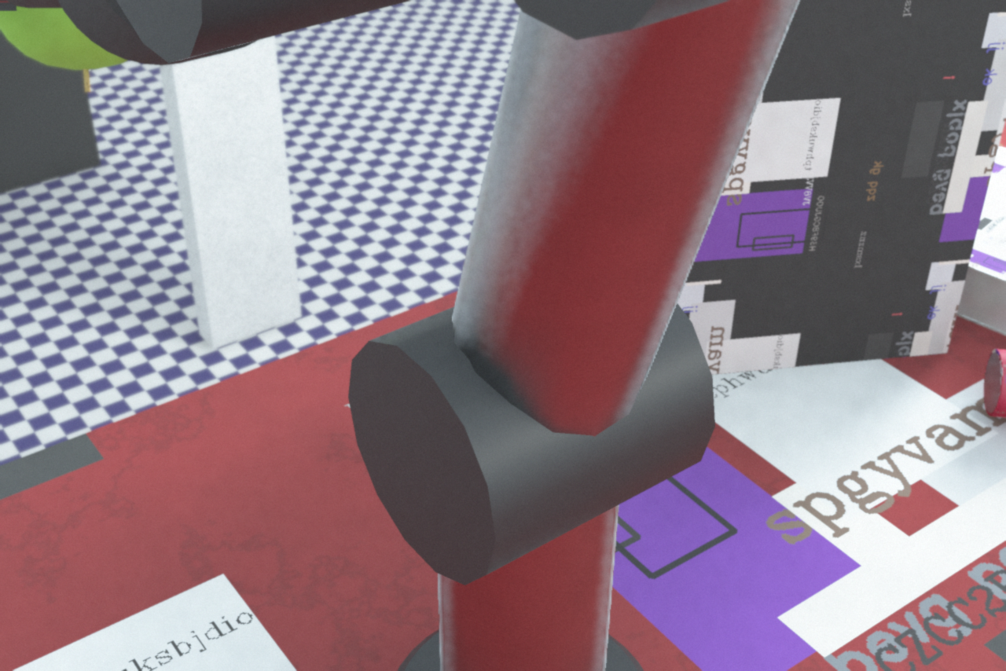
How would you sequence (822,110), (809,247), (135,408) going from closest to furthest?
(822,110) < (809,247) < (135,408)

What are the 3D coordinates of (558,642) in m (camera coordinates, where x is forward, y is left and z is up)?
(0.407, -0.017, -0.094)

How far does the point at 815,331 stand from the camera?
26.40 inches

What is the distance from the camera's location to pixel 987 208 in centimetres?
75.5

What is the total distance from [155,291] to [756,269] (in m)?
1.809

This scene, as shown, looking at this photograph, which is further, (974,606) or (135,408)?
(135,408)

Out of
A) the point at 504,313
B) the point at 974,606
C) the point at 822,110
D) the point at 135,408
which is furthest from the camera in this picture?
the point at 135,408

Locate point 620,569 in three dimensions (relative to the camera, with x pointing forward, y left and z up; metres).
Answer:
(0.564, -0.050, -0.100)

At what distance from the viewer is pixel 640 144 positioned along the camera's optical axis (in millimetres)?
276

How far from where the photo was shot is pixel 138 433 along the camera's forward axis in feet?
2.081

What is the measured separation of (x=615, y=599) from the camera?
0.549 m

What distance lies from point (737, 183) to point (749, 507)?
0.149 meters

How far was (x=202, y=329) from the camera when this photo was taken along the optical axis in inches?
85.35

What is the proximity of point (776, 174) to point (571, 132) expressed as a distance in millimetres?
353

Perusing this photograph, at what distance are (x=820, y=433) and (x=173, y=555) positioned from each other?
307 mm

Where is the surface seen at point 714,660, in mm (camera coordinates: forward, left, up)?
(523, -84, -129)

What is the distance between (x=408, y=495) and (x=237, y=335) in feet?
6.029

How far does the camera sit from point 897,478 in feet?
2.011

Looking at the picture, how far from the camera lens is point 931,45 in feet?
1.926

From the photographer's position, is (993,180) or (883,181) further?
(993,180)

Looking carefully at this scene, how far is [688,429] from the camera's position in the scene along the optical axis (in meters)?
0.376

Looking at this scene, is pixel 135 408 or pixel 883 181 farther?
pixel 135 408

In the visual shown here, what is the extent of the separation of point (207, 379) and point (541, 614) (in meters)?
1.764
